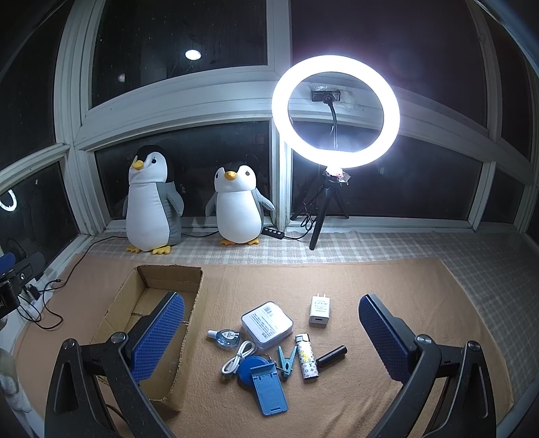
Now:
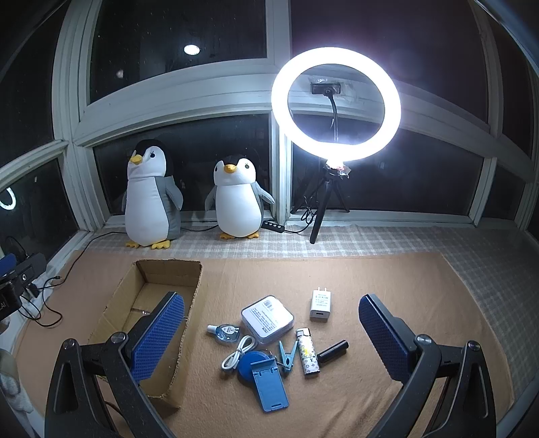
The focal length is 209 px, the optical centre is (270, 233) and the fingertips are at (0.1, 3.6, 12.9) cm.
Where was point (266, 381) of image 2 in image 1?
[266, 385]
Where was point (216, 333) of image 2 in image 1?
[216, 338]
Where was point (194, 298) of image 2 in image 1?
[195, 304]
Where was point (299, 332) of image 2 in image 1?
[299, 338]
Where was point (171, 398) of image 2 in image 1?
[172, 401]
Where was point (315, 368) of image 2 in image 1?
[314, 372]
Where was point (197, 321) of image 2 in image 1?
[198, 326]
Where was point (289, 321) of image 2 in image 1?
[288, 327]
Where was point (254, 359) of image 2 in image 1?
[254, 364]
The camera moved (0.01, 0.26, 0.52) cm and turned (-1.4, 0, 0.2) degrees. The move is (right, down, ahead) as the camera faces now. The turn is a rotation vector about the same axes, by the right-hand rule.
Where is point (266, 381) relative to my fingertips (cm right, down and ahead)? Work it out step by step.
In image 1: (266, 385)
Lens distortion: too large to triangulate
Estimated depth: about 23.4 cm
Right of the camera: about -0.5 cm
Down from the camera: about 20.2 cm
Offset = (right, down, depth) - fingertips = (-0.5, 20.2, 23.4) - (0.1, 3.6, 12.9) = (-0.6, 16.6, 10.5) cm
Would closing now pinch that exact spot? no
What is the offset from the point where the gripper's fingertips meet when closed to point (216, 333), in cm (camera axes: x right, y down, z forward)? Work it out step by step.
In image 1: (216, 338)
Lens distortion: too large to triangulate
Estimated depth: about 30.6 cm
Right of the camera: about -8.9 cm
Down from the camera: about 16.4 cm
Offset = (right, down, depth) - fingertips = (-8.9, 16.4, 30.6) - (0.1, 3.6, 12.9) = (-9.0, 12.8, 17.7) cm
Would closing now pinch that exact spot? no
